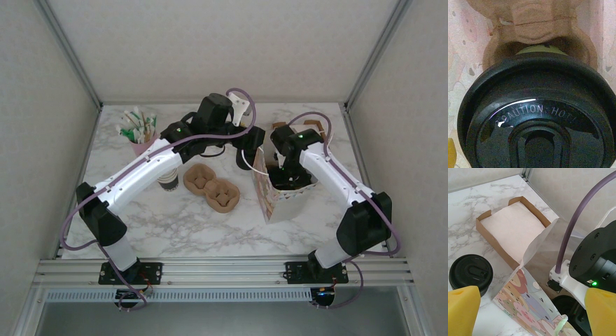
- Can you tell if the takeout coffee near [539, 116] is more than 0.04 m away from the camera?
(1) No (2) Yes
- (2)
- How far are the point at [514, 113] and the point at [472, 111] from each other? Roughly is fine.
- 0.03 m
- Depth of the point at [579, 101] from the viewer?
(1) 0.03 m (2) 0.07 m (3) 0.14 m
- (2)
